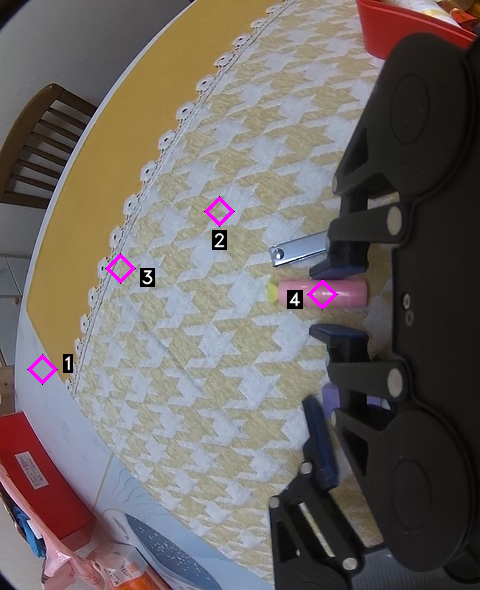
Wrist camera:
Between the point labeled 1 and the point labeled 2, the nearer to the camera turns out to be the point labeled 2.
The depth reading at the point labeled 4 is 0.15 m.
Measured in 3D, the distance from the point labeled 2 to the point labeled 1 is 0.36 m.
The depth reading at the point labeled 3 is 0.23 m.
